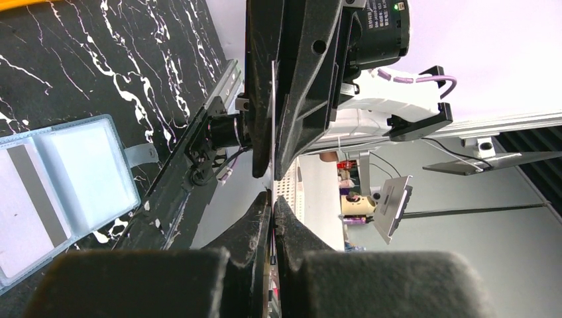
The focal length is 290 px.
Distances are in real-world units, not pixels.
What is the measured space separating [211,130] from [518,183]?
167.05 inches

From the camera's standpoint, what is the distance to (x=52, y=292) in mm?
30

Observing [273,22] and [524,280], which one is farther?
[524,280]

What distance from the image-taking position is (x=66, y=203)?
24.5 cm

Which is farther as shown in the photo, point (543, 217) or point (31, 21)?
point (543, 217)

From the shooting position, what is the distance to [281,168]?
15.0 centimetres

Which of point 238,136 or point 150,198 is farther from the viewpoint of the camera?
point 238,136

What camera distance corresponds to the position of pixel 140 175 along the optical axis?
0.357 meters

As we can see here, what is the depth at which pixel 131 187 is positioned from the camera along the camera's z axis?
30.4cm

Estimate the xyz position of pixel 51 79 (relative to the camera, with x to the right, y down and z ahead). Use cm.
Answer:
(-20.4, -7.5, 25.7)

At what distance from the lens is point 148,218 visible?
363 millimetres

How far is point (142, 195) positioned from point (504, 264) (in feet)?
11.867

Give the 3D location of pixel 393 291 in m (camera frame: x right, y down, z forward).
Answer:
(0.013, 0.014, 0.031)

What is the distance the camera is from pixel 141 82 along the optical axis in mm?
380

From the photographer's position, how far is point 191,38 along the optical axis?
53.5 cm

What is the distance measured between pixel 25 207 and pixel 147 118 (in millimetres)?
194

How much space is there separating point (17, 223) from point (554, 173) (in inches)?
179.37
